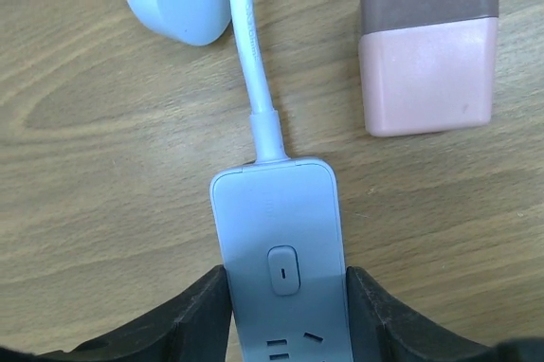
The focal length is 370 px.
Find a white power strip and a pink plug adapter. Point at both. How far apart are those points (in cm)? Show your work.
White power strip: at (275, 208), depth: about 12.9 cm
Pink plug adapter: at (426, 51), depth: about 11.2 cm
Gap in the image plane: about 6.7 cm
Depth gap = 12.9 - 11.2 = 1.7 cm
Total distance = sqrt(gap in the image plane^2 + depth gap^2) = sqrt(6.7^2 + 1.7^2) = 6.9 cm
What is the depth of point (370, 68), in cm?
11.5
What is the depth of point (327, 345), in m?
0.142
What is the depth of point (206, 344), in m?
0.105
